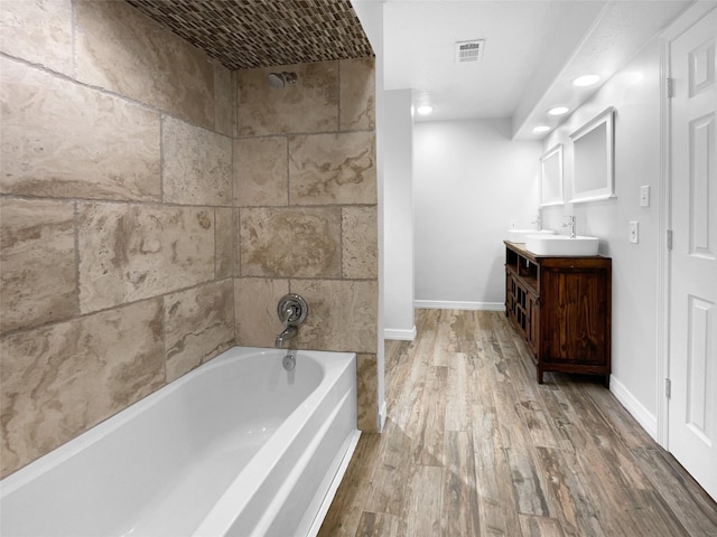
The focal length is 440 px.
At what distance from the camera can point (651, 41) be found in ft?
7.44

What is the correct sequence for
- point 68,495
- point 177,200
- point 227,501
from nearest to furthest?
point 227,501 → point 68,495 → point 177,200

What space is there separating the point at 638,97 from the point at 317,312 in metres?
2.15

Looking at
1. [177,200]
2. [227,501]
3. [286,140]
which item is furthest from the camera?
[286,140]

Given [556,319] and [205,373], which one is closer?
[205,373]

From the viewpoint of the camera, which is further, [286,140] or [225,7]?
[286,140]

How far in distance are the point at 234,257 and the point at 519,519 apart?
1.78 metres

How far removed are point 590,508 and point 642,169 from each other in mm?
1765

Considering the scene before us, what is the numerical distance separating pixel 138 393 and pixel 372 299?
3.69 ft

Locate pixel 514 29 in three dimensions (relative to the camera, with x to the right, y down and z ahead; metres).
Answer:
(1.06, -1.62, 2.95)

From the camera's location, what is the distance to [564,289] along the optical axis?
2.99m

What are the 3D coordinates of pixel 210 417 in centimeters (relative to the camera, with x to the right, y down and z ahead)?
(-67, 67, 196)

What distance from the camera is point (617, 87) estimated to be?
276 cm

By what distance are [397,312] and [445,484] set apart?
2439mm

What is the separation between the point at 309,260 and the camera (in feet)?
7.50

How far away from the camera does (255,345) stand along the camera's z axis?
7.79 feet

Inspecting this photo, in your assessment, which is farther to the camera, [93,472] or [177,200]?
[177,200]

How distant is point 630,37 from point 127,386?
2871 millimetres

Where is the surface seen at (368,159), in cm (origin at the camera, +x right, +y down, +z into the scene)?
(5, -55, 218)

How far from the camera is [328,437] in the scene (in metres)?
1.80

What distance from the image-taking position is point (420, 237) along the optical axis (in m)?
5.71

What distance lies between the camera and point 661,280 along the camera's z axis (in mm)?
2152

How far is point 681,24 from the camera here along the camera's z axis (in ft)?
6.37
